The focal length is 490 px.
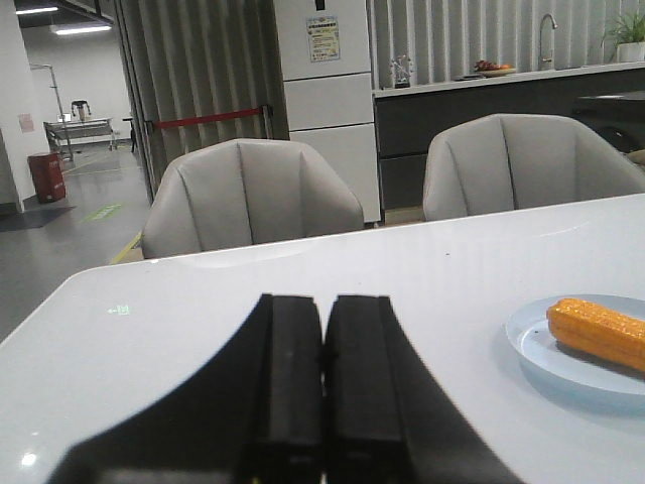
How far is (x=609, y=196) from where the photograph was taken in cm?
104.2

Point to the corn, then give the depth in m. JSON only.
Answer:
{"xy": [599, 331], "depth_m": 0.448}

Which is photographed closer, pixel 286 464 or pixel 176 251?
pixel 286 464

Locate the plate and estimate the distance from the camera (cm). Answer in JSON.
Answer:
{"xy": [534, 353], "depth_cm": 48.3}

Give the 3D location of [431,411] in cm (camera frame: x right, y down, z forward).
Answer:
(1.7, 3.0, 7.9)

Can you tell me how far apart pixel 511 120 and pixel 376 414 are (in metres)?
1.184

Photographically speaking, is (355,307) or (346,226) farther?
(346,226)

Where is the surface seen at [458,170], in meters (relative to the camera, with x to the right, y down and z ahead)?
(0.300, -0.108, 1.103)

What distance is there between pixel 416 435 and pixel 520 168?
3.782ft

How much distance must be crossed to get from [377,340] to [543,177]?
112.9 cm

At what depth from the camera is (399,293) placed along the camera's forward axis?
2.123ft

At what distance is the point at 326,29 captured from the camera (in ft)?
9.797

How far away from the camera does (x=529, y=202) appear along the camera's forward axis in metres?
1.123

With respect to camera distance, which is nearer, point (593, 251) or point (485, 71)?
point (593, 251)

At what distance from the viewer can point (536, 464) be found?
352 millimetres

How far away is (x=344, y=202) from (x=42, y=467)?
79.4cm

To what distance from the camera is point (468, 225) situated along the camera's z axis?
89.4 cm

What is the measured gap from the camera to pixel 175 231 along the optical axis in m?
1.050

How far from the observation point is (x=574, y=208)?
93.0 centimetres
